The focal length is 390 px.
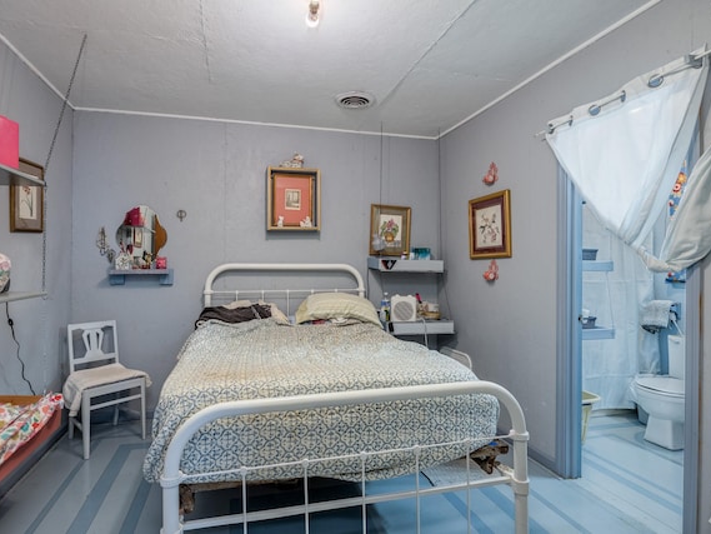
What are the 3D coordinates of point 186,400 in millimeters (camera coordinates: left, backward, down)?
(627, -1402, 496)

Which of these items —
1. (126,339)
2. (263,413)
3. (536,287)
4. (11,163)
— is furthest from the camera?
(126,339)

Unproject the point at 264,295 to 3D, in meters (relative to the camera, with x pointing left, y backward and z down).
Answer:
(0.83, -3.45, 0.26)

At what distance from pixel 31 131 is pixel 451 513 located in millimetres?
3474

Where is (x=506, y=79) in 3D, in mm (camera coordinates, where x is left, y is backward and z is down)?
(-1045, -2730, -1303)

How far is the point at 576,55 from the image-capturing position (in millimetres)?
2353

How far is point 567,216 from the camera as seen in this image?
95.2 inches

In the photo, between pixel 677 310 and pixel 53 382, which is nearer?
pixel 53 382

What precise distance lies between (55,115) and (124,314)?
5.26 ft

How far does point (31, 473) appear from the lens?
2326 millimetres

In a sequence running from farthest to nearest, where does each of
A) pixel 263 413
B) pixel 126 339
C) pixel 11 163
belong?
pixel 126 339 → pixel 11 163 → pixel 263 413

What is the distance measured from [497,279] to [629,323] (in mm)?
1499

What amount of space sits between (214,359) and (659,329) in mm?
3711

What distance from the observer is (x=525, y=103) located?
9.07ft

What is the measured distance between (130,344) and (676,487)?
12.9 ft

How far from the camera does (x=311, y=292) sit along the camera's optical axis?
354 cm

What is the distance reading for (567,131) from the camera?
7.81 ft

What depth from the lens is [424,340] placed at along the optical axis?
3819mm

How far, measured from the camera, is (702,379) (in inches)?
69.0

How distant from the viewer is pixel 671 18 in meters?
1.85

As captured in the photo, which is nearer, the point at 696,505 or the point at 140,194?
the point at 696,505

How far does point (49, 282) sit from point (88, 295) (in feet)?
1.25

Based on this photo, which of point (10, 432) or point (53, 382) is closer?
point (10, 432)
